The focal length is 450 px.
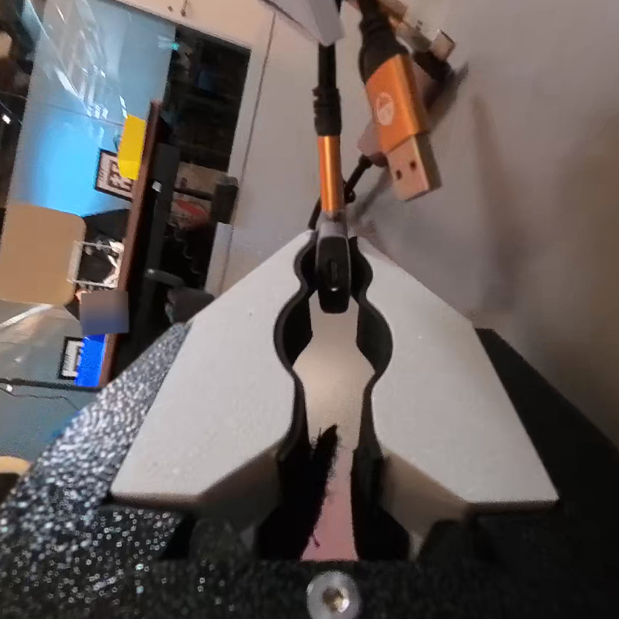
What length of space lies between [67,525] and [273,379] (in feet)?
0.12

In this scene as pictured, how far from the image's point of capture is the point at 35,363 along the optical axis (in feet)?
12.09

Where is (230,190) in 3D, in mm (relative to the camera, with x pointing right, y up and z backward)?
(-100, 158, -593)

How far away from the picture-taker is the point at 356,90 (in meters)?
0.25

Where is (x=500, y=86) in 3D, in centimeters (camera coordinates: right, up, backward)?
(5.9, 6.8, -13.2)

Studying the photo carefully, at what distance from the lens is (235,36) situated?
3.83m

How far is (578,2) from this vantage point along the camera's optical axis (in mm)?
108

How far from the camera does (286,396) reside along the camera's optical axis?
8.0 cm

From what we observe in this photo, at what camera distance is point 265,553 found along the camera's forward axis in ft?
0.56

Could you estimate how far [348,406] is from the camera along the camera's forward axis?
196mm

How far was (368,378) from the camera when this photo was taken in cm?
18.2

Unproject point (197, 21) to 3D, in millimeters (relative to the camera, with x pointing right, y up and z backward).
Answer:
(-931, 2436, -3743)

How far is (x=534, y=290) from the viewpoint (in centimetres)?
11.0
